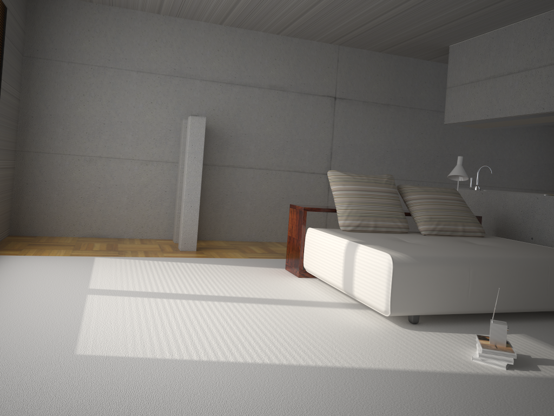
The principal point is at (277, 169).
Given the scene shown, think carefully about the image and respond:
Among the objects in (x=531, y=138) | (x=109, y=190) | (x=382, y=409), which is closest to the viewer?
(x=382, y=409)

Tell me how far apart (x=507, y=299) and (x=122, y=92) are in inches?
207

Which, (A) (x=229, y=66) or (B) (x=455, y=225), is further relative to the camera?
(A) (x=229, y=66)

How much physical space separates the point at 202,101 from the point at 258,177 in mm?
1397

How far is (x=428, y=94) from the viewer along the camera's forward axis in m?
8.15

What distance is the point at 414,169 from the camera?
8078 mm

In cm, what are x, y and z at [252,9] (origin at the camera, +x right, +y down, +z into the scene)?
(-31, -208, 622)

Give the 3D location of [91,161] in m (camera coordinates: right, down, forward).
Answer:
(-2.49, -0.11, 6.44)

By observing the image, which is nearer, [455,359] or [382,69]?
[455,359]

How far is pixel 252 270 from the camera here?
5.04 m

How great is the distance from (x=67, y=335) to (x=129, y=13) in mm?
4953

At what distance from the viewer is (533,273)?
148 inches

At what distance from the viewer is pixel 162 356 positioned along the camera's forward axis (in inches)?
102

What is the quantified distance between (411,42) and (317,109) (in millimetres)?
1717

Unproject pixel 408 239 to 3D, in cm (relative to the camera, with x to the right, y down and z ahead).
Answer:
(122, 65, 445)

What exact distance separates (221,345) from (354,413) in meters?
0.97

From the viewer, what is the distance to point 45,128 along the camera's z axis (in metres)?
6.26

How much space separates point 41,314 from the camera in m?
3.14

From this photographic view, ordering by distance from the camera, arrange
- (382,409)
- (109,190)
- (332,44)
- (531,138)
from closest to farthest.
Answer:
1. (382,409)
2. (109,190)
3. (332,44)
4. (531,138)

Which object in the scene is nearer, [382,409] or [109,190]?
[382,409]

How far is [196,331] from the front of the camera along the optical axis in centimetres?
303

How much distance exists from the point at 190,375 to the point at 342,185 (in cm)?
287

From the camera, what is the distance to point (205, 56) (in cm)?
691
